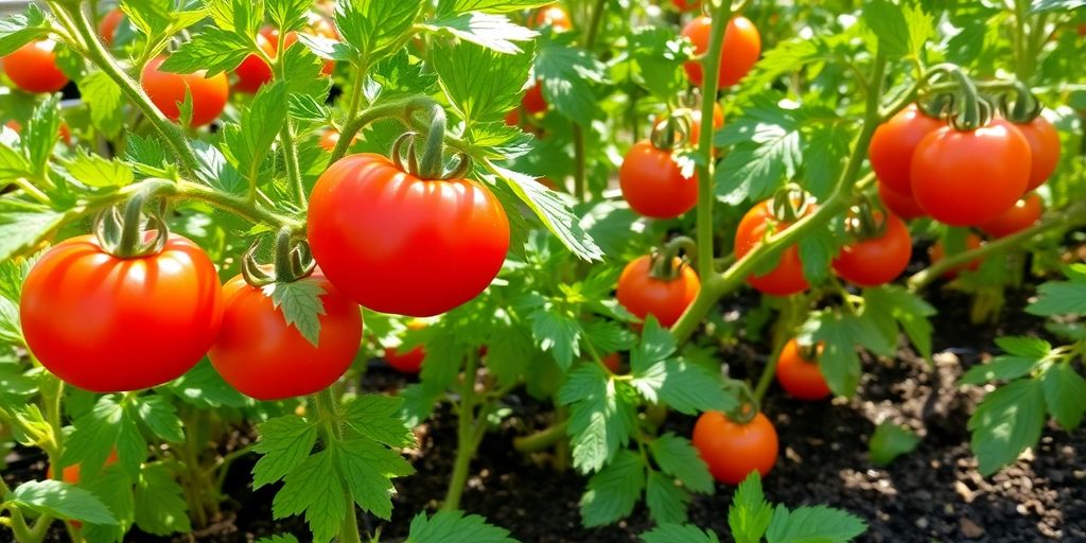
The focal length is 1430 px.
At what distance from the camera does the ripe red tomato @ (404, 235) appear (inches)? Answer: 21.2
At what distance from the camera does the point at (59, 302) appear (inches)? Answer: 20.9
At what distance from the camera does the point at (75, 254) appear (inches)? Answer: 21.3
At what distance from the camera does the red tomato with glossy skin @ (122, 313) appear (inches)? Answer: 20.9
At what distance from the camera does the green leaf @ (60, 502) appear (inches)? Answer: 27.2
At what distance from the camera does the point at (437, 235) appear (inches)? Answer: 21.2
